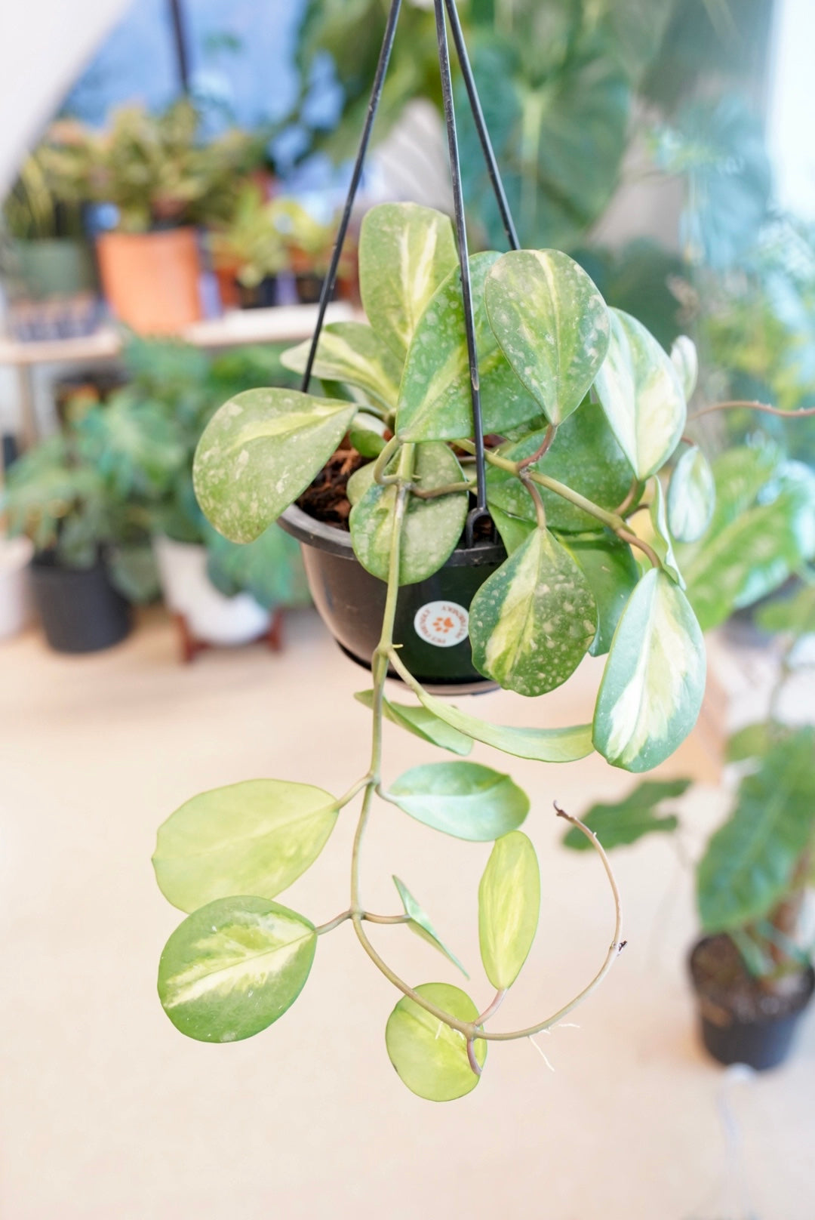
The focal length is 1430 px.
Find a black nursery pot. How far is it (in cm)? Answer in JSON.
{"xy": [415, 605], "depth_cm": 77.8}
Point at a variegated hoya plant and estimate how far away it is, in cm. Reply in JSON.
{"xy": [520, 620], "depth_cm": 72.9}
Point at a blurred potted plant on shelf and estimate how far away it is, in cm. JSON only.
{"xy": [152, 203], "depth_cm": 204.0}
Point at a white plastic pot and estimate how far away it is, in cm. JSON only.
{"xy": [205, 597], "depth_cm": 198.1}
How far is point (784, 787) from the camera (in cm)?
125.9
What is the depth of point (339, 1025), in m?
0.997
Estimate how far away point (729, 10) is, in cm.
165.7
